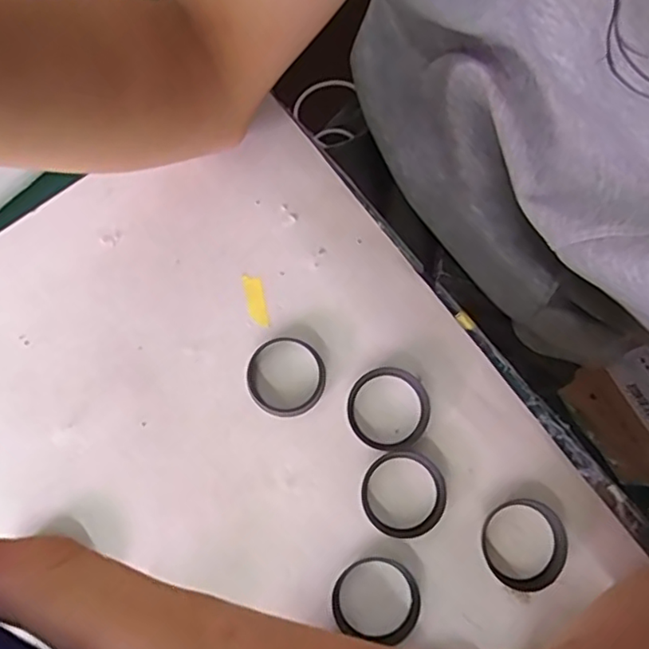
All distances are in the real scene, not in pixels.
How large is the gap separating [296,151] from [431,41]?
200mm

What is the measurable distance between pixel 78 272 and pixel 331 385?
161 mm

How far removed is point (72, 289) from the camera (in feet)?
1.150

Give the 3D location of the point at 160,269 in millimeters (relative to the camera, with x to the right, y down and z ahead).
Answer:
(-95, -32, 355)

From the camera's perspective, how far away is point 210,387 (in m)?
0.342

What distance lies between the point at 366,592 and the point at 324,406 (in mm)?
99

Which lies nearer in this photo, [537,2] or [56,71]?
[56,71]

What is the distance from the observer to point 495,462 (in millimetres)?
331

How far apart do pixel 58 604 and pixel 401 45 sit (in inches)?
19.16

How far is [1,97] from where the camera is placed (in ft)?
0.689

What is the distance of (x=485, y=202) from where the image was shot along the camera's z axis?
0.434 m

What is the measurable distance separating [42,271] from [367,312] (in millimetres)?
189

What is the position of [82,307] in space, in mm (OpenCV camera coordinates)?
(-139, -10, 349)

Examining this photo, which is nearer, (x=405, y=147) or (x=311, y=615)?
(x=311, y=615)

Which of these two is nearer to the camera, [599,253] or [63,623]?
[63,623]

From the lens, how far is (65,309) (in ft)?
1.145

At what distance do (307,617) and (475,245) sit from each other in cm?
27.4

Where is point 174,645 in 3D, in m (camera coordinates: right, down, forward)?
(-0.028, 0.060, 0.114)

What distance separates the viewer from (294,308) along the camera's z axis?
0.350 m

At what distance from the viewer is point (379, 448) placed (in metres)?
0.327

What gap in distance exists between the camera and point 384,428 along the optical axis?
33.5cm

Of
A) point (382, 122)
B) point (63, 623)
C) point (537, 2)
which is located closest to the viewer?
point (63, 623)

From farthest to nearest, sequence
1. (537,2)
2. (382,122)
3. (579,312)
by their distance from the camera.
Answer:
1. (382,122)
2. (579,312)
3. (537,2)
